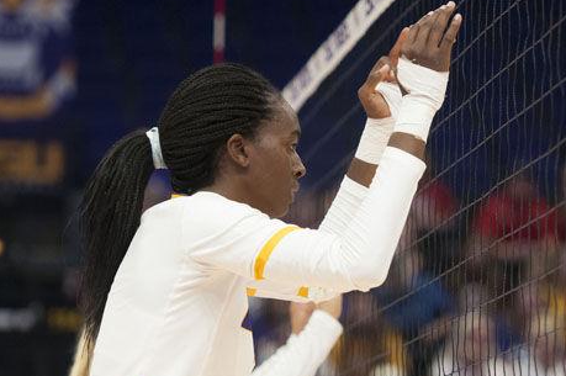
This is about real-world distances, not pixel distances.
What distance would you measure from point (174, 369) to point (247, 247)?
321mm

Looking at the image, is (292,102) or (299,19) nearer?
(292,102)

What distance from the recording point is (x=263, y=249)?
477 cm

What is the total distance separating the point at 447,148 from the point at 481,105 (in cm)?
60

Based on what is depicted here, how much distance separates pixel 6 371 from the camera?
16.5m

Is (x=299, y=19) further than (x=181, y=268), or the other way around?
(x=299, y=19)

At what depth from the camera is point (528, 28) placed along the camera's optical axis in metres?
5.90

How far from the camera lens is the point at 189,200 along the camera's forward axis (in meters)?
5.05

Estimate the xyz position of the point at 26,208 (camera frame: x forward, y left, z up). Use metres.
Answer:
(20.96, 1.99, -0.16)

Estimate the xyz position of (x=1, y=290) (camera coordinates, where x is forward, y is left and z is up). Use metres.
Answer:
(18.28, 1.90, -0.69)

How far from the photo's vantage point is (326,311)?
7584 millimetres

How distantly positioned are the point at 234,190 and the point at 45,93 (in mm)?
16937

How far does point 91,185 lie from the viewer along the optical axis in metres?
5.46

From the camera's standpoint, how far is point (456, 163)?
20.6 ft

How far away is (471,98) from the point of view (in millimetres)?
6233

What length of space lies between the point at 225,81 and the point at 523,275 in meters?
5.42

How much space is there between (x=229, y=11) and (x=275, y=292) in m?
22.4

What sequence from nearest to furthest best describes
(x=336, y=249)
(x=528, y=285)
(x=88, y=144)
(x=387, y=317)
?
(x=336, y=249)
(x=528, y=285)
(x=387, y=317)
(x=88, y=144)

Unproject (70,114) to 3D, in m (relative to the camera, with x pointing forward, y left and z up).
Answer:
(24.25, 1.90, 0.66)

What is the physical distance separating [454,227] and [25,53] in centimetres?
1371

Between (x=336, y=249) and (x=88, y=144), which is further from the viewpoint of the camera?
(x=88, y=144)

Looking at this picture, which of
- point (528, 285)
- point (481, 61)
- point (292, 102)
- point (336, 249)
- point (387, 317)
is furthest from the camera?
point (387, 317)

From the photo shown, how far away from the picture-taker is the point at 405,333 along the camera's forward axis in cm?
973
